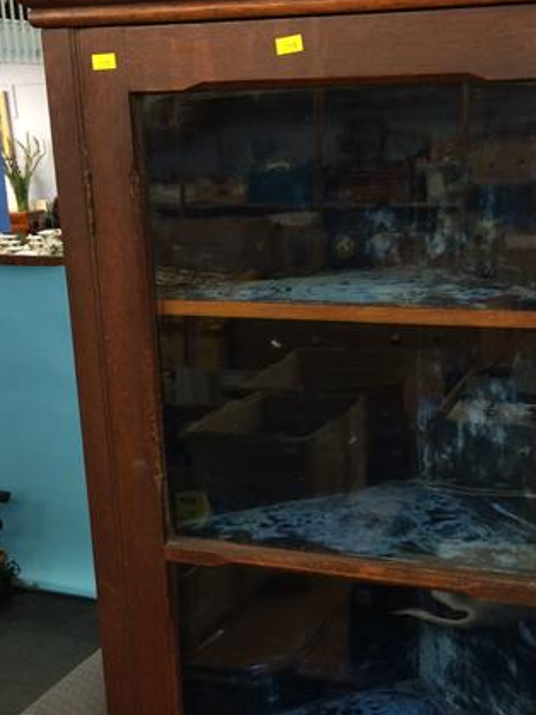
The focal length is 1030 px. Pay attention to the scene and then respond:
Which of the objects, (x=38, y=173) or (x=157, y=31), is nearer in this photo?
(x=157, y=31)

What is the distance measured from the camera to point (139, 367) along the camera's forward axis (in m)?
1.01

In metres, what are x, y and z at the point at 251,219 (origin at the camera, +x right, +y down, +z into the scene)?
(-0.02, -0.14, 1.08)

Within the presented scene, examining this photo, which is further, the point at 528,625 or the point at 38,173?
the point at 38,173

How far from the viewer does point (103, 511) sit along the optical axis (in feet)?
3.49

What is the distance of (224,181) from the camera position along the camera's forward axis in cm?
105

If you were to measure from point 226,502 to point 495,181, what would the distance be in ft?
1.42

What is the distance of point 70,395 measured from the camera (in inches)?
142

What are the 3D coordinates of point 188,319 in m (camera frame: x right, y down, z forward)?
(-0.08, -0.04, 1.04)

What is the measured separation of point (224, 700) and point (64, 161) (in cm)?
60

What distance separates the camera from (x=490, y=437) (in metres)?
1.02

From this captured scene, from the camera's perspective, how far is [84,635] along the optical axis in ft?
11.2

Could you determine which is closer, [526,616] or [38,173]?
[526,616]

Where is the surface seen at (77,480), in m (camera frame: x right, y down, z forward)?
(-0.67, 0.44, 3.69)

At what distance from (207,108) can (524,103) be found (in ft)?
0.96

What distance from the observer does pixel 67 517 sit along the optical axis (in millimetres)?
3748

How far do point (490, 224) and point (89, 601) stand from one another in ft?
10.0

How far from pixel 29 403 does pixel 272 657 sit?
8.89ft

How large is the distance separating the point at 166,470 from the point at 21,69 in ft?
28.5

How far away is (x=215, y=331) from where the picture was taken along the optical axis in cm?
104

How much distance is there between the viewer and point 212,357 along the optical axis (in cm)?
106
